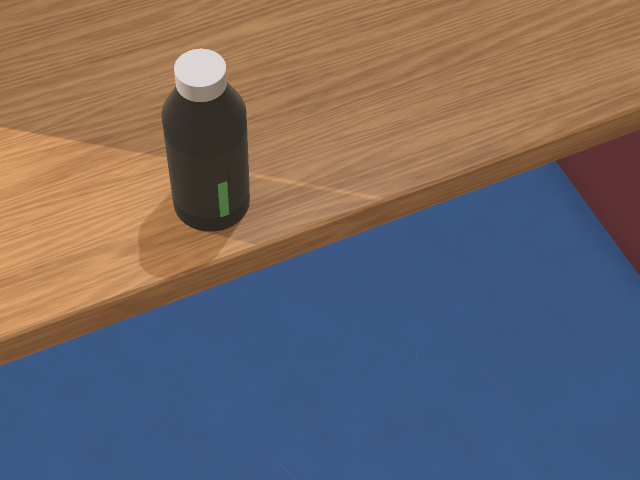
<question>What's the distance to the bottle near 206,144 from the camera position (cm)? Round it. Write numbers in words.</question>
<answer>sixty-eight centimetres</answer>
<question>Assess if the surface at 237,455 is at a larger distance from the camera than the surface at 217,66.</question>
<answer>yes</answer>
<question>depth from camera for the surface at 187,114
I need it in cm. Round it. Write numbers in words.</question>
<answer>sixty-seven centimetres</answer>
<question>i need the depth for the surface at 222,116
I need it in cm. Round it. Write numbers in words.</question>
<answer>sixty-seven centimetres</answer>
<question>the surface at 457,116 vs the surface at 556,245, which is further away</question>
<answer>the surface at 556,245</answer>
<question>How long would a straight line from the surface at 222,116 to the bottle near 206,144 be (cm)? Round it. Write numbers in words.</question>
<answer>two centimetres</answer>
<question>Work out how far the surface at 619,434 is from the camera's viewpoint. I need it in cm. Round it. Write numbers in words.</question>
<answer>one hundred forty-three centimetres</answer>
